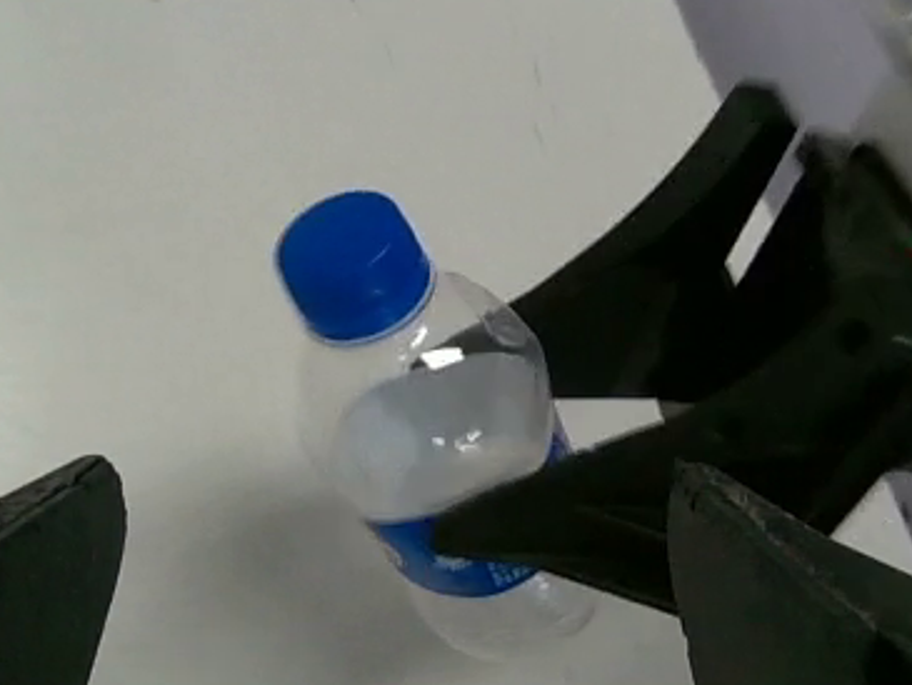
**Question:** Left/right offset of the bottle near (x=426, y=413) with respect to the end effector? Reply in plain English.
**Answer:** To line the gripper up with the bottle near (x=426, y=413), it needs to move 0.2 in right.

**Question:** If I wanted my jaws lined up with the blue cap, how far would I slide sideways? Reply in plain English.
**Answer:** The side offset from the fingertips to the blue cap works out to 0.4 in left.

**Question:** How far back from the lens is the bottle near (x=426, y=413)? Reply in plain English.
**Answer:** The z-distance from the camera to the bottle near (x=426, y=413) is 8.4 in.

**Question:** How far in the gripper's pointing direction does the blue cap lie beyond the fingertips? Reply in plain English.
**Answer:** The forward offset of the blue cap from the gripper's fingertips along the gripper's pointing direction is 2.4 in.

